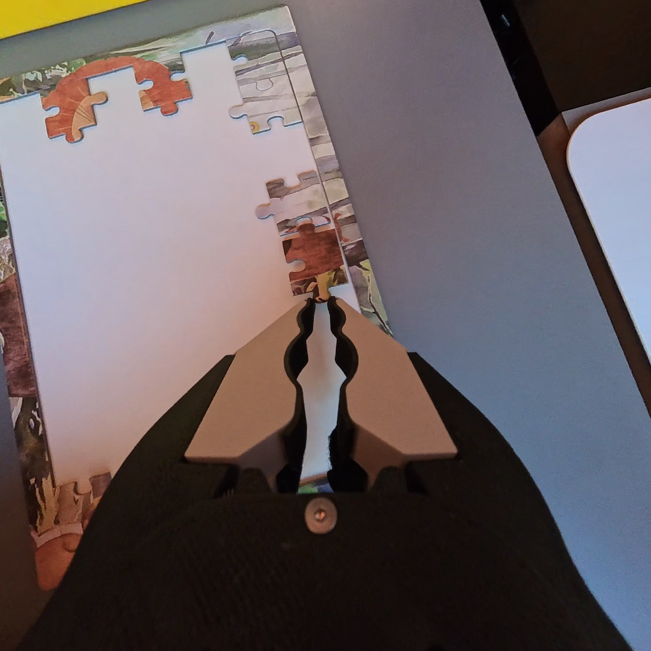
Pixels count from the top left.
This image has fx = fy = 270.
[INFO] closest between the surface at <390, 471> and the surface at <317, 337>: surface at <390, 471>
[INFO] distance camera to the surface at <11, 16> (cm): 16.9
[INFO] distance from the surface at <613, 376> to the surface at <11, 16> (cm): 41.6
